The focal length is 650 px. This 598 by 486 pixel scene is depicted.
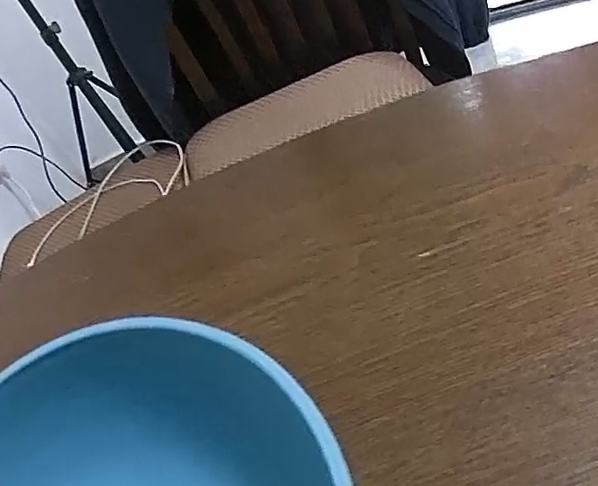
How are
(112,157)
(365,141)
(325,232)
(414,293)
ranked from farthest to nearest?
(112,157), (365,141), (325,232), (414,293)

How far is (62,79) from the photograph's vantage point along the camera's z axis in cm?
144.0

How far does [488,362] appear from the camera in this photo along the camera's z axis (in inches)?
10.57

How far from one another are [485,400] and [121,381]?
155mm

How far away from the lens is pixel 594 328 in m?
0.260

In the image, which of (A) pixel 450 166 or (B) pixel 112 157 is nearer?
(A) pixel 450 166

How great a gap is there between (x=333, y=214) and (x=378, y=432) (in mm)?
140

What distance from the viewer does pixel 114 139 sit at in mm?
1574

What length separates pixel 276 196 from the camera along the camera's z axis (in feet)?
1.299

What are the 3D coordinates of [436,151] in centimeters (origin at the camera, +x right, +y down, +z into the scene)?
(7.8, -5.5, 37.3)

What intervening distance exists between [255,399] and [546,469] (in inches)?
5.47

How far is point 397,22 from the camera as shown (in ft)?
3.206

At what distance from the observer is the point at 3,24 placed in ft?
4.340

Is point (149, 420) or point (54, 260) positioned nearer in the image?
point (149, 420)

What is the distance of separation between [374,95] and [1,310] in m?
0.598

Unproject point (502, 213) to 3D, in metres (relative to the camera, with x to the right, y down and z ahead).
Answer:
(0.103, -0.018, 0.322)

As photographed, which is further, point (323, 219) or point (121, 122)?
point (121, 122)

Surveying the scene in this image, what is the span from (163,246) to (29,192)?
1.178 m

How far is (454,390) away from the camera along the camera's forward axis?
26.5cm

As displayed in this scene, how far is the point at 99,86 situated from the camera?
1466 mm

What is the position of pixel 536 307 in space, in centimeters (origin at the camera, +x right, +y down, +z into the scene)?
(10.6, 2.6, 27.8)

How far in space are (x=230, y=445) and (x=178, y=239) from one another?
0.251 meters

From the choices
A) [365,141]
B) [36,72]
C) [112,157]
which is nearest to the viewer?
[365,141]
